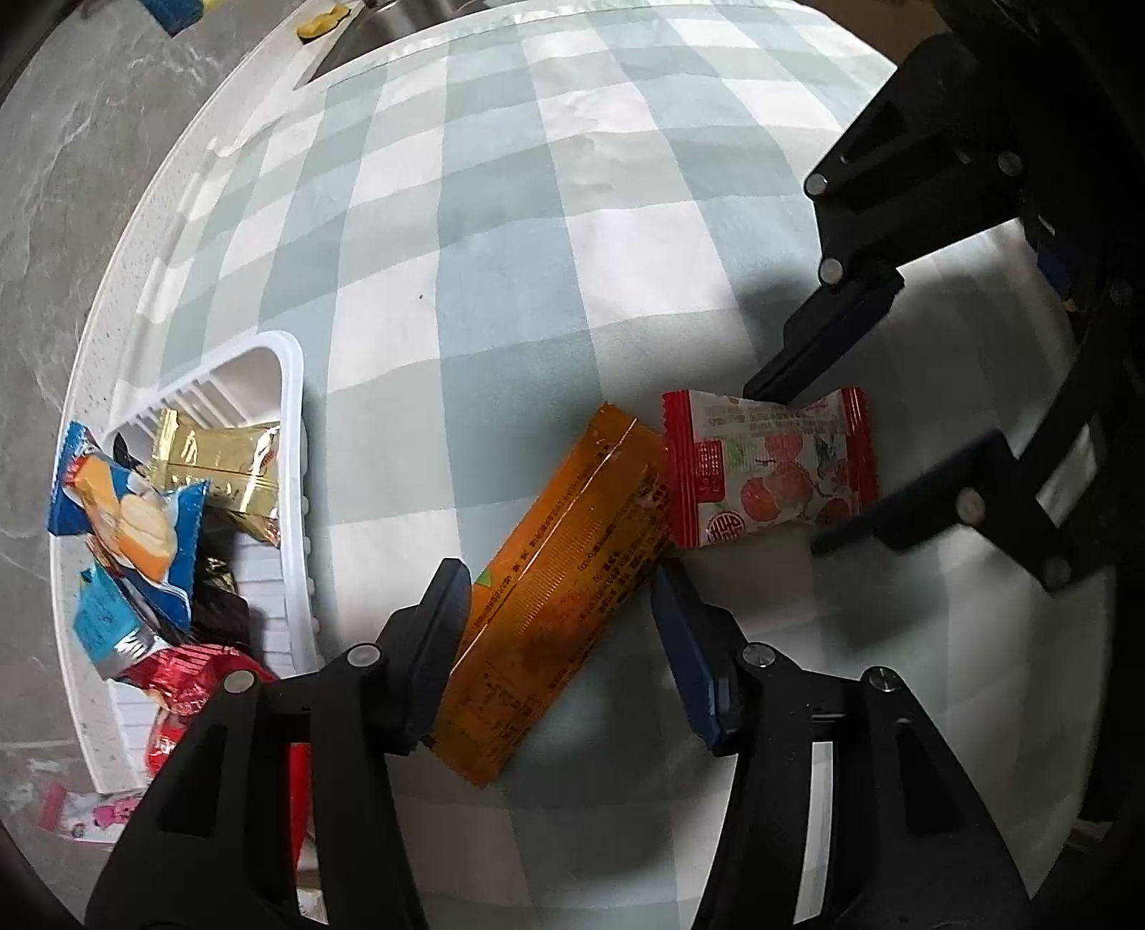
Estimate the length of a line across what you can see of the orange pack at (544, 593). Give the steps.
Physical size ≈ 4.0 cm
Edges: (494, 557), (600, 633)
Size in the image = √((600 - 494)² + (633 - 557)²) = 130 px
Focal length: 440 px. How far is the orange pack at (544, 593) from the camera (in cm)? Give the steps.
Distance = focal length · physical size / size in the image = 440 · 4.0 / 130 = 13.5 cm
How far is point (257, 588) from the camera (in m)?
0.157
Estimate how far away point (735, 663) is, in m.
0.075
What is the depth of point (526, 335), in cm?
16.0
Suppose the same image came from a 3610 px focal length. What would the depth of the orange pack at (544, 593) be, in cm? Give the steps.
Distance = focal length · physical size / size in the image = 3610 · 4.0 / 130 = 111.1 cm
